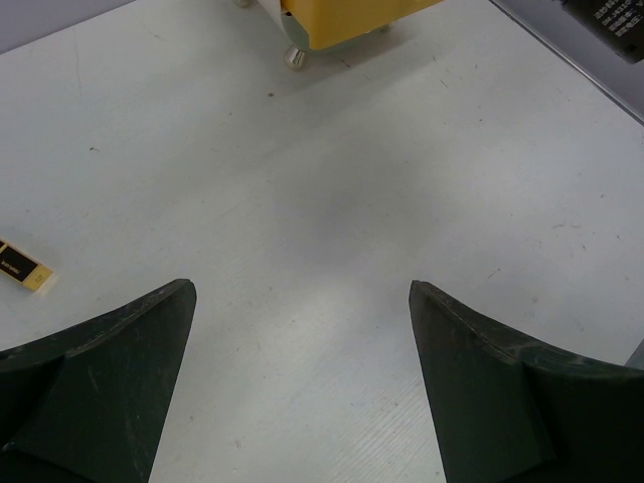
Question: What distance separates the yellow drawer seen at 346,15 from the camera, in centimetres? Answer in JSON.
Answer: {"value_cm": 36.3}

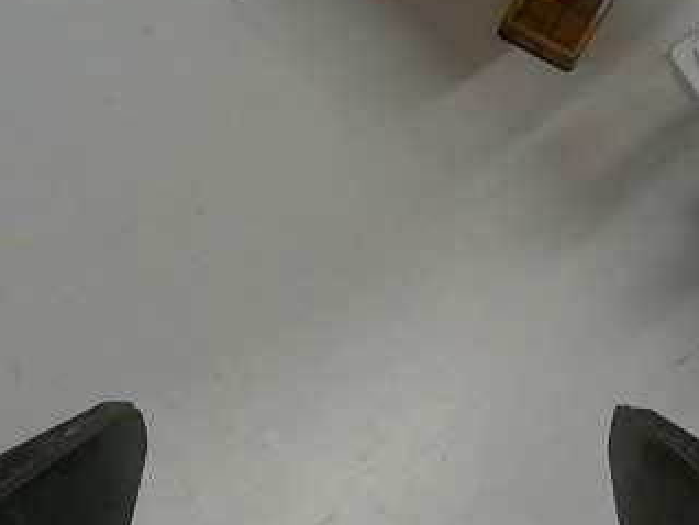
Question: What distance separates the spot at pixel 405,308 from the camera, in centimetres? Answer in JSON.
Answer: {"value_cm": 43.0}

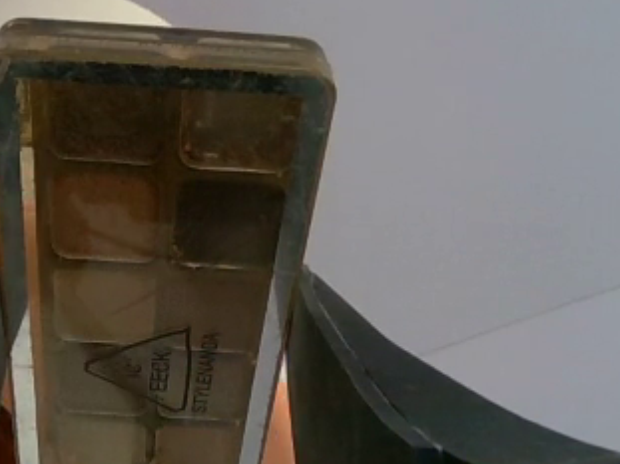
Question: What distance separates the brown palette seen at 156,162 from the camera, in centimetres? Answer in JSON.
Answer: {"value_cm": 11.8}

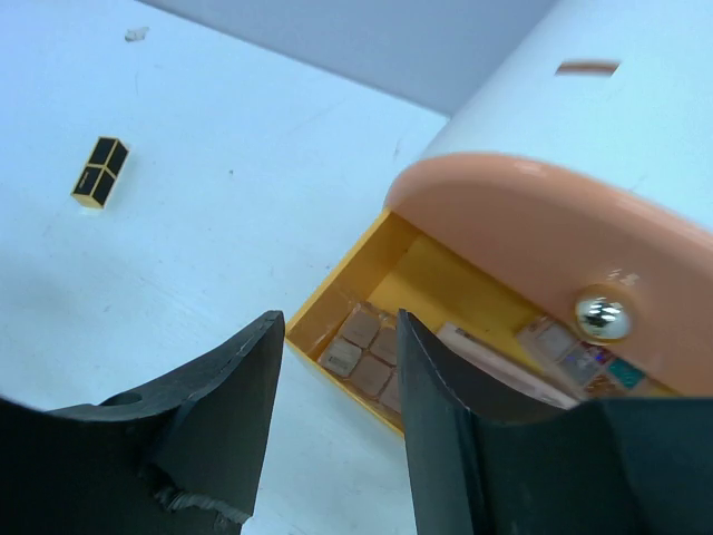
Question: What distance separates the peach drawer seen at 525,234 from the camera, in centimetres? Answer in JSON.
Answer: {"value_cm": 19.5}

